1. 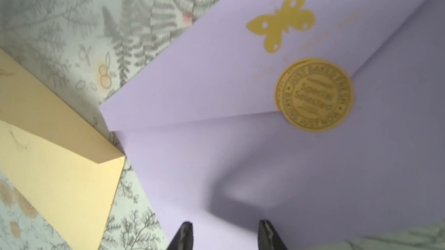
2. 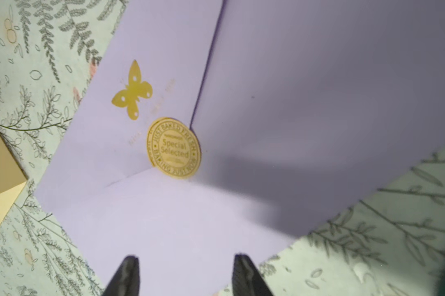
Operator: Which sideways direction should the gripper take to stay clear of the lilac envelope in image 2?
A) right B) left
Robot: B
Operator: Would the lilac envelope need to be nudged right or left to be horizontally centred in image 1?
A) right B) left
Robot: B
